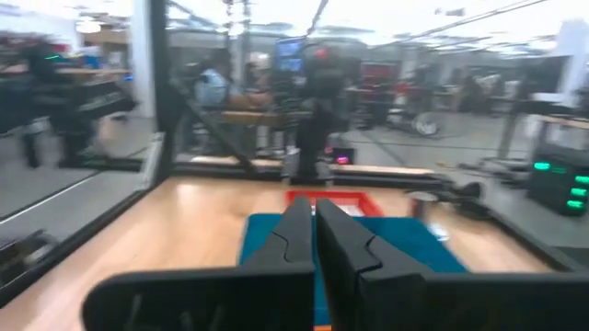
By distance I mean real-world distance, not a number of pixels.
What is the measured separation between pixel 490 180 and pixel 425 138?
90.4 cm

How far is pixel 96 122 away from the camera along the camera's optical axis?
0.766m

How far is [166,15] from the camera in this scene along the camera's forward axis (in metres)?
0.652

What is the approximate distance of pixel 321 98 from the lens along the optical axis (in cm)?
58.4

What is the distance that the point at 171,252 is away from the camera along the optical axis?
439 millimetres

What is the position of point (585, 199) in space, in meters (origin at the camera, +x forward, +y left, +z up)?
(2.742, -2.702, -0.319)

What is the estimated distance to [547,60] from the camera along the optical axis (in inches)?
129.88

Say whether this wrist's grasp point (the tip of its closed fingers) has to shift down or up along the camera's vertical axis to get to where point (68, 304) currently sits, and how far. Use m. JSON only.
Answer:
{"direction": "down", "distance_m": 0.138}

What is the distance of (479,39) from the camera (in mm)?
3557

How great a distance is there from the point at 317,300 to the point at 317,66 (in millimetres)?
441

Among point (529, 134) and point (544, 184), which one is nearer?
point (544, 184)

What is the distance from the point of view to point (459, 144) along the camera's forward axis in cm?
387.9

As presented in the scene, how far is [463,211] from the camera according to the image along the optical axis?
0.615 m

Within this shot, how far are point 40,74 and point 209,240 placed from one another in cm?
57.7

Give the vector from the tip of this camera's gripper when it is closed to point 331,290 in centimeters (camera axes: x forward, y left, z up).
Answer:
(-2.7, 0.0, -1.6)

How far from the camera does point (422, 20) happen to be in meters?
3.599

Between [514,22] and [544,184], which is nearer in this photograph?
[544,184]

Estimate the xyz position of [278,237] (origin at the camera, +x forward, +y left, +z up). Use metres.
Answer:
(0.072, 0.004, -0.018)

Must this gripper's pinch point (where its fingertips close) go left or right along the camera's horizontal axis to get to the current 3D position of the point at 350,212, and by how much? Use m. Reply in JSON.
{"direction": "right", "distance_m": 0.092}

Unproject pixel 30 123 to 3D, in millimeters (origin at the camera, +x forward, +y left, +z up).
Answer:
(650, 576, 90)

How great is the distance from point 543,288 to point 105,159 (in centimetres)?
91.2

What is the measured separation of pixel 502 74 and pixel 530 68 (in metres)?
0.266

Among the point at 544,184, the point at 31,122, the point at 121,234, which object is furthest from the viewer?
the point at 544,184

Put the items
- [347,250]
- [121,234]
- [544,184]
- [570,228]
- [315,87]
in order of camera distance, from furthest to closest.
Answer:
[544,184] → [570,228] → [315,87] → [121,234] → [347,250]

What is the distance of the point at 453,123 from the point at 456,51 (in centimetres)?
89.3

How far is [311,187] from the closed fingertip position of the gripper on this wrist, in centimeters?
62.0
